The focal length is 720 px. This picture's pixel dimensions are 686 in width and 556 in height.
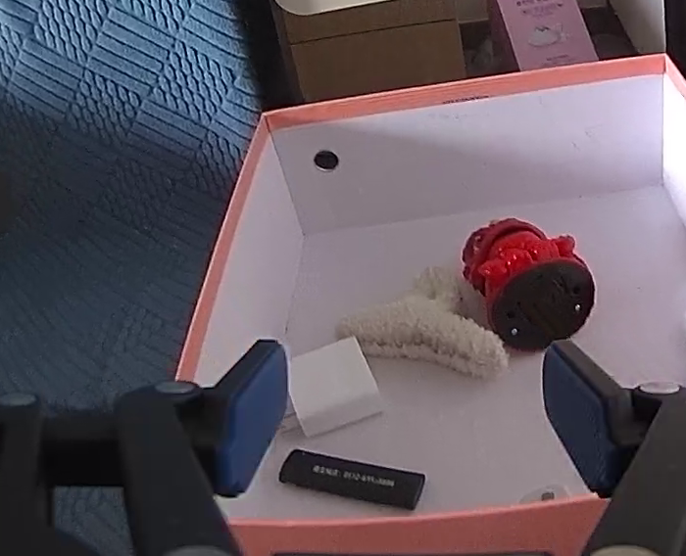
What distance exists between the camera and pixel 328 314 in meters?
0.526

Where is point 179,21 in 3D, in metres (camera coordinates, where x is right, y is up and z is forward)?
(-0.127, 0.191, 0.521)

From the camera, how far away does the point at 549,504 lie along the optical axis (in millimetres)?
254

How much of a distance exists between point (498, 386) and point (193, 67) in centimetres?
32.9

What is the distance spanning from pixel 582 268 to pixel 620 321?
5.2 cm

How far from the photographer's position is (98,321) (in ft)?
1.910

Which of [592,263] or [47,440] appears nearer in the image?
[47,440]

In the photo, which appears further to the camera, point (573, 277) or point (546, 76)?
point (546, 76)

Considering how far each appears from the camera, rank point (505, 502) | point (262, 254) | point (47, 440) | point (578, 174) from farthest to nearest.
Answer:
point (578, 174), point (262, 254), point (505, 502), point (47, 440)

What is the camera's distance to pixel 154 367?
0.529 metres

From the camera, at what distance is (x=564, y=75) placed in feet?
1.614

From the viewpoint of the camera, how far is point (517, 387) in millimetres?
440

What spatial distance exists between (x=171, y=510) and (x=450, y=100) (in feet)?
1.569

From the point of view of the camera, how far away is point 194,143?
1.923 feet

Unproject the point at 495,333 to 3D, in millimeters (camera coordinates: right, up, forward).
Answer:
(94, -35, 447)

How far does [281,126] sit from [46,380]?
27.2 centimetres

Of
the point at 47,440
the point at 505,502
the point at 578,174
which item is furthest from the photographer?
the point at 578,174

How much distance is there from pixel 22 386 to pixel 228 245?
0.242 metres

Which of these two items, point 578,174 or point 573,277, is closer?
point 573,277

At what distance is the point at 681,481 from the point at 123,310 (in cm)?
55.8

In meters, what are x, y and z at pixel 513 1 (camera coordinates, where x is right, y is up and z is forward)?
(0.329, 0.538, 1.325)

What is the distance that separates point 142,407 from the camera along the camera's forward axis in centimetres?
9.4

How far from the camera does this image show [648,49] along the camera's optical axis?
1.209m
